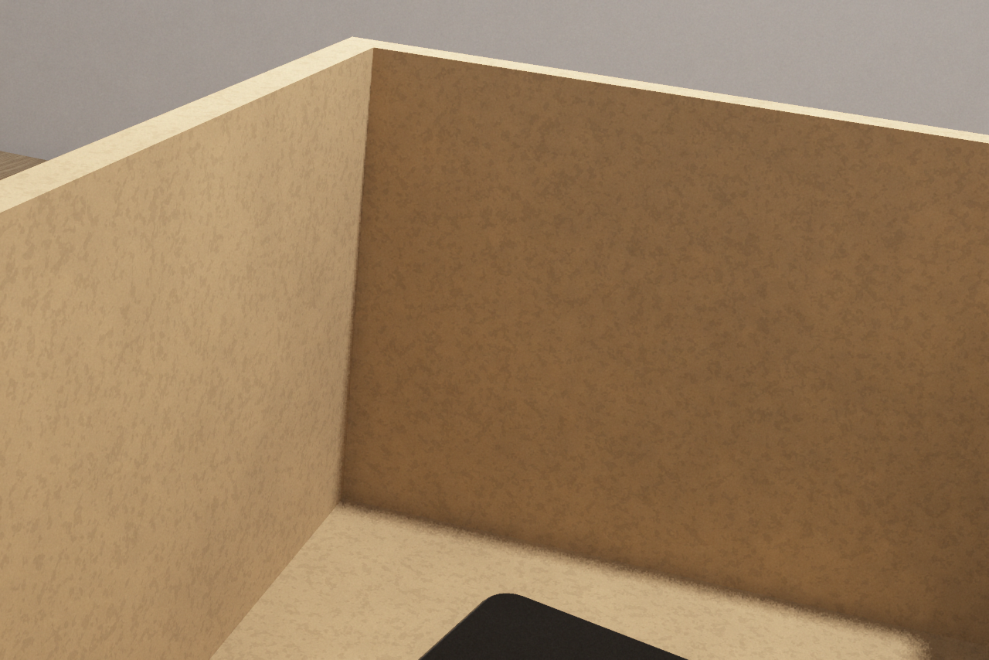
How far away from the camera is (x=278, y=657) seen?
0.43m

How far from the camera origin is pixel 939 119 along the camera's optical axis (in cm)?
319.5

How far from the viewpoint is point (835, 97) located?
325.0 centimetres

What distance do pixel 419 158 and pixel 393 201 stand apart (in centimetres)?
1.8

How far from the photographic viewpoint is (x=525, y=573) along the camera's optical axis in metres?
0.49

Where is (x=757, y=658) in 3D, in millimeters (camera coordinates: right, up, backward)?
(84, -105, -453)

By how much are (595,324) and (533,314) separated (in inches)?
0.84

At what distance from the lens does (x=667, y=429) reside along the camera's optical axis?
0.48m

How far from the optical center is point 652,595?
0.48m

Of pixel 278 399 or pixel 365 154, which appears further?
pixel 365 154

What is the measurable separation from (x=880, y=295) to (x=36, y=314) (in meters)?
0.26

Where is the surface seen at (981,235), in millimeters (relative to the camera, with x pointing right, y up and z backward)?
(148, 29, -429)

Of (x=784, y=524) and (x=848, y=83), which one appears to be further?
(x=848, y=83)

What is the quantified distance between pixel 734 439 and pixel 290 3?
10.793ft

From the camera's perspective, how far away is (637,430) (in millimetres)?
481

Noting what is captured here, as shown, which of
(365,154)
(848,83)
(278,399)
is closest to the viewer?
(278,399)

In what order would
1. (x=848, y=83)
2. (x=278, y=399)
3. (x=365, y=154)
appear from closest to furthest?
(x=278, y=399), (x=365, y=154), (x=848, y=83)

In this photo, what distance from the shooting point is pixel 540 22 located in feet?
11.17

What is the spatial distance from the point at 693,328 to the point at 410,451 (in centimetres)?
11.4

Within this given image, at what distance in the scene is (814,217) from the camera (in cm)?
44.1

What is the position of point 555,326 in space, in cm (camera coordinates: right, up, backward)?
(2.0, 0.1, -47.7)

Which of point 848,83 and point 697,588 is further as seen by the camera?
point 848,83

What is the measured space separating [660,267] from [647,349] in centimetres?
2.9
